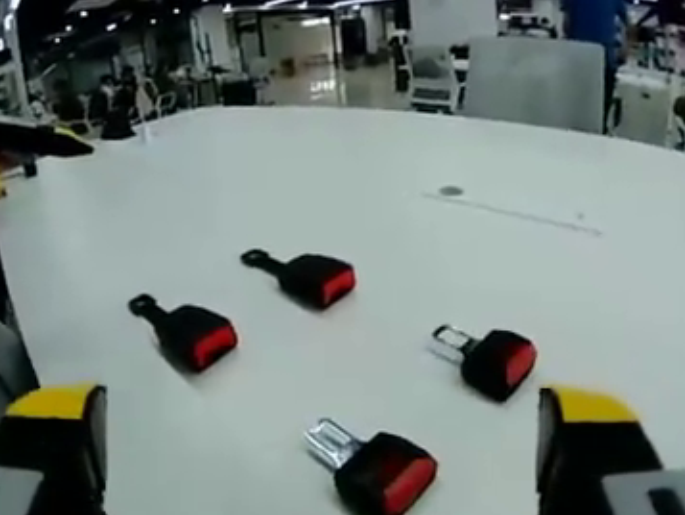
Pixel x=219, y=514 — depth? The depth is 21.0 cm.
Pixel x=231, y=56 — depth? The depth is 574.6 cm.
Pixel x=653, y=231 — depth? The depth is 45.7 cm.
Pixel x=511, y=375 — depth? The depth is 26.9 cm.
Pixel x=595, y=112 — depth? The depth is 93.3 cm.
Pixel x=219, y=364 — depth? The depth is 33.3 cm.
